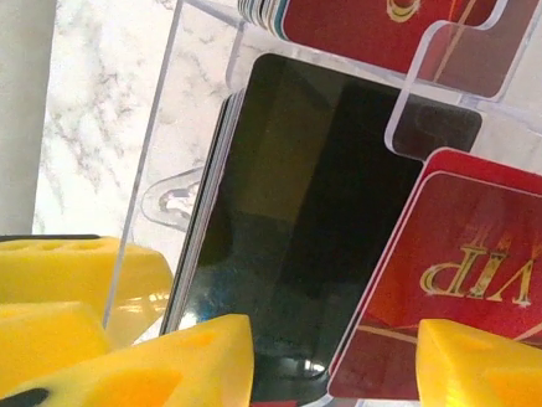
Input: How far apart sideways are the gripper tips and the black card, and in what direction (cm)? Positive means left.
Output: +0.8
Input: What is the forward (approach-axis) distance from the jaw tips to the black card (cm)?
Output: 1.5
